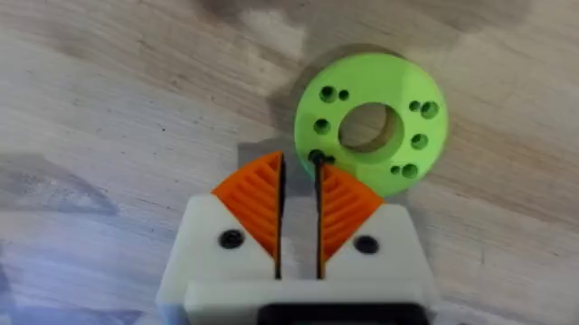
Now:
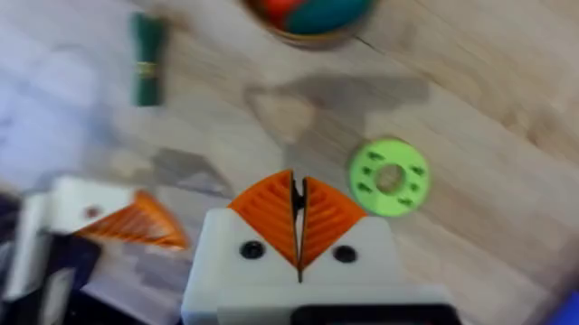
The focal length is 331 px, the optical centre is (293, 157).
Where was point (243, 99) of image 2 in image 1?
[64, 36]
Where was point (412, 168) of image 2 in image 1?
[410, 105]
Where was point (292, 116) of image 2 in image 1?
[164, 50]
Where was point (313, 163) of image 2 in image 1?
[227, 130]
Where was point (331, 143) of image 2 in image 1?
[250, 86]
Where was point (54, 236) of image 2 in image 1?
out of view
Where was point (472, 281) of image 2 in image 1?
[540, 272]
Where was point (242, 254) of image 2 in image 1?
on the gripper
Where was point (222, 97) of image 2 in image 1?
[25, 41]
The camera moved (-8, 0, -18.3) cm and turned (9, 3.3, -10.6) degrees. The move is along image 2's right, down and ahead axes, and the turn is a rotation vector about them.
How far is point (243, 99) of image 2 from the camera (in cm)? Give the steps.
In image 1: (64, 36)
Lens distortion: small
Corrected for the turn = (64, 36) rotated by (-9, -3.3, 10.6) degrees = (70, 48)
Parallax in x = 70 - 243 = -173 px
Pixels from centre = 70 - 293 = -223 px
Depth = (focal length * move right - pixels from centre * move ahead) / parallax = (331 * (-8) - (-223) * (-18.3)) / (-173) = (-2648 - 4080.9) / (-173) = -6728.9 / (-173) = 38.9 cm
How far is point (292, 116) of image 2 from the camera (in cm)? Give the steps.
In image 1: (164, 50)
Lens distortion: small
Corrected for the turn = (164, 50) rotated by (-9, -3.3, 10.6) degrees = (165, 80)
Parallax in x = 165 - 292 = -127 px
Pixels from centre = 165 - 293 = -128 px
Depth = (focal length * move right - pixels from centre * move ahead) / parallax = (331 * (-8) - (-128) * (-18.3)) / (-127) = (-2648 - 2342.4) / (-127) = -4990.4 / (-127) = 39.3 cm
